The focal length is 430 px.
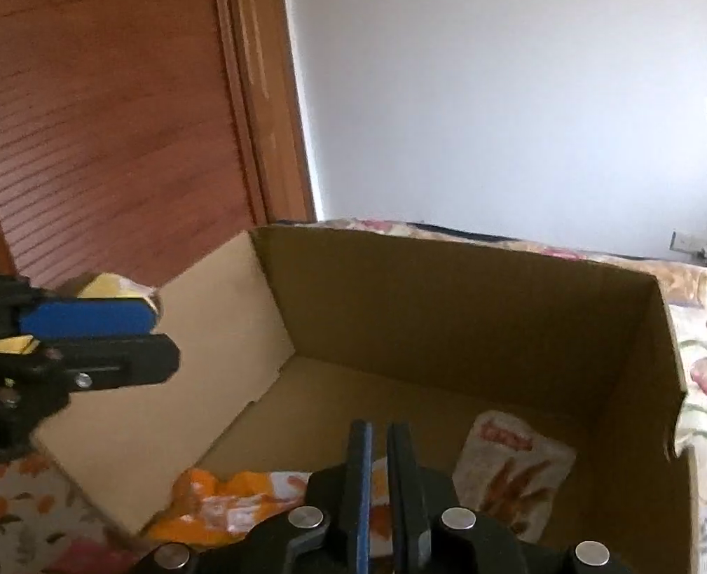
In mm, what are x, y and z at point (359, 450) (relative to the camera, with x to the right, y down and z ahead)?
(1, 40, 100)

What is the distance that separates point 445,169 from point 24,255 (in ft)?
5.62

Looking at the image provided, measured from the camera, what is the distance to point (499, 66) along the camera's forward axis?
1553mm

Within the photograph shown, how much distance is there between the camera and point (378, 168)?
2090mm

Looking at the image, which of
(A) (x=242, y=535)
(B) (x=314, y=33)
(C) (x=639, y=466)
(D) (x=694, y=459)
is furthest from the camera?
(B) (x=314, y=33)

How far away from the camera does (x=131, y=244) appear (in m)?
0.84

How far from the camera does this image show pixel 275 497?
0.24m

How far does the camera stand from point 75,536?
230 mm

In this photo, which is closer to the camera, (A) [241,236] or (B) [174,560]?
(B) [174,560]

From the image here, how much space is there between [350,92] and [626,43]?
1275 millimetres

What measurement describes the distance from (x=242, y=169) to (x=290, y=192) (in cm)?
98.3

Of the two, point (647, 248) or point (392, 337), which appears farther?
point (647, 248)

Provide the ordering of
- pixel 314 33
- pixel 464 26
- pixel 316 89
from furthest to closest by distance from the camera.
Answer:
pixel 316 89 → pixel 314 33 → pixel 464 26

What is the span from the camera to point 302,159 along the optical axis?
213.0 centimetres

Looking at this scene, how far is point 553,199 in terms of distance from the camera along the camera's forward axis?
5.616 ft

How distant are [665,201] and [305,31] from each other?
6.017ft

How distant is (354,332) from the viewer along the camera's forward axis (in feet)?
1.13

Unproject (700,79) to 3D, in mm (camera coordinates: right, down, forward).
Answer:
(1311, -845, 1115)

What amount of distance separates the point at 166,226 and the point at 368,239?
77.0 cm

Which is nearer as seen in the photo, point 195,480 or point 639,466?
point 639,466

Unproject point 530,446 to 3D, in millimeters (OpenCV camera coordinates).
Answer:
(114, 103, 249)

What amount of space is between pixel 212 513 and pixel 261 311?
172 millimetres

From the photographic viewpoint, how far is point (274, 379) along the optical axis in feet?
1.19
